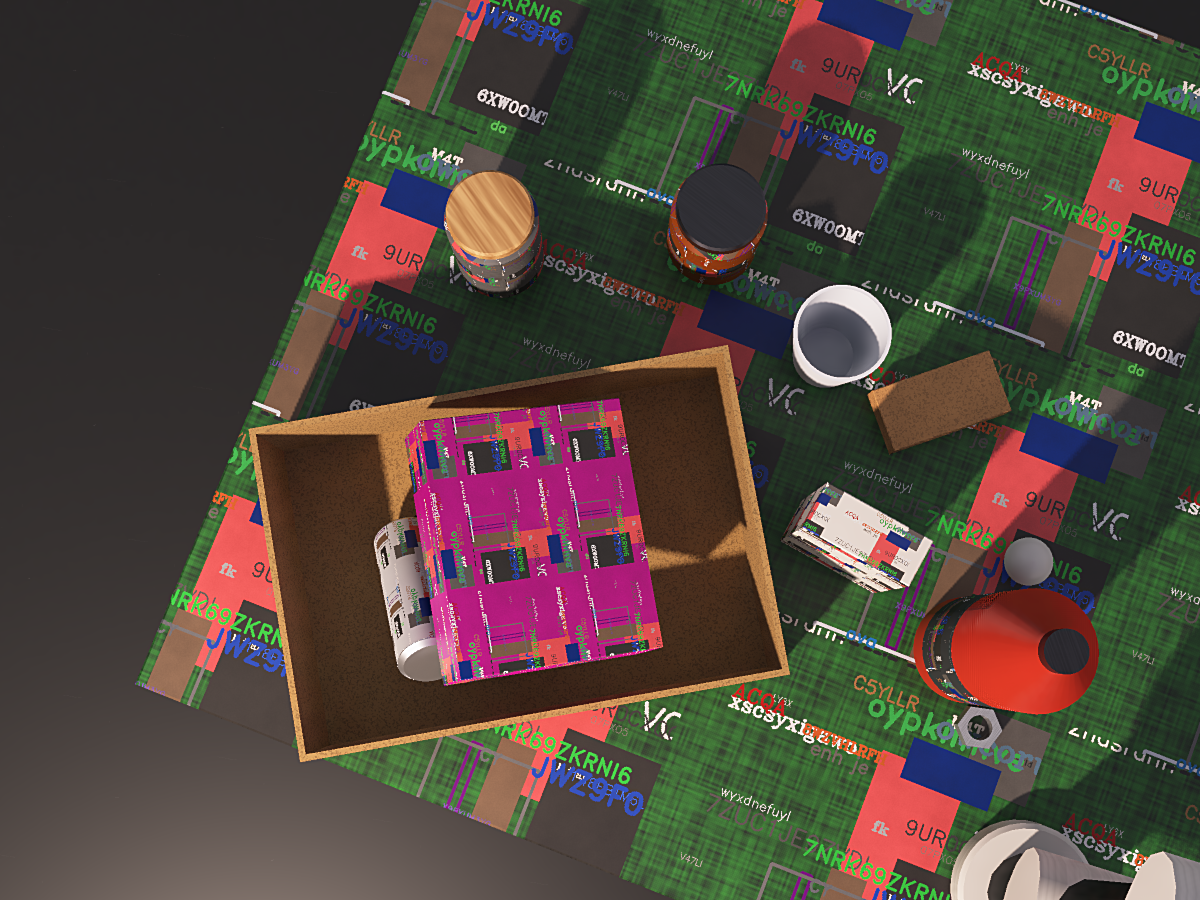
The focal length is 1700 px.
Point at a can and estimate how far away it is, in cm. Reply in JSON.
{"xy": [407, 599], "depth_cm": 132.9}
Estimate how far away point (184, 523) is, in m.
2.152
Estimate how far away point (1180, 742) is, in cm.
141.8
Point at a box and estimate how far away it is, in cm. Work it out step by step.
Pixel: (531, 539)
Opposite edges: (511, 410), (553, 667)
Span in pixels = sqrt((553 - 511)^2 + (667 - 410)^2) = 260 px
True span ≈ 19.5 cm
Depth = focal length * true span / span in pixels = 1700 * 19.5 / 260 = 127.5 cm
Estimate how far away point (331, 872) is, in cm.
210.3
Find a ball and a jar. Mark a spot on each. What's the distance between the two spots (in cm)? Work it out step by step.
Ball: pixel (1028, 561), depth ≈ 139.6 cm
Jar: pixel (495, 233), depth ≈ 131.1 cm
Gap in the image plane ≈ 50.3 cm
Depth gap = 139.6 - 131.1 = 8.5 cm
Distance = sqrt(gap in the image plane^2 + depth gap^2) = sqrt(50.3^2 + 8.5^2) = 51.0 cm
